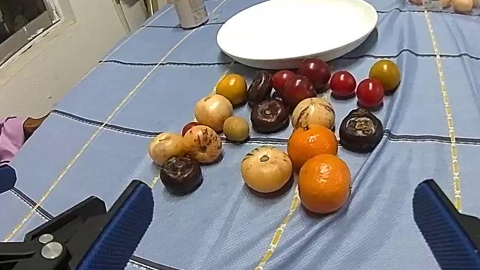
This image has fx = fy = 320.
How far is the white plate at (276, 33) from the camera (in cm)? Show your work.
Actual span ≈ 25.7 cm
Opposite edges: (218, 46), (376, 14)
Span in pixels = √((376 - 218)² + (46 - 14)²) = 161 px
Depth = focal length · actual span / span in pixels = 320 · 25.7 / 161 = 51.1 cm
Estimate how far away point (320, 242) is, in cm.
23.1
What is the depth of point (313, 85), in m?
0.379
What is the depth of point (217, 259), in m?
0.232
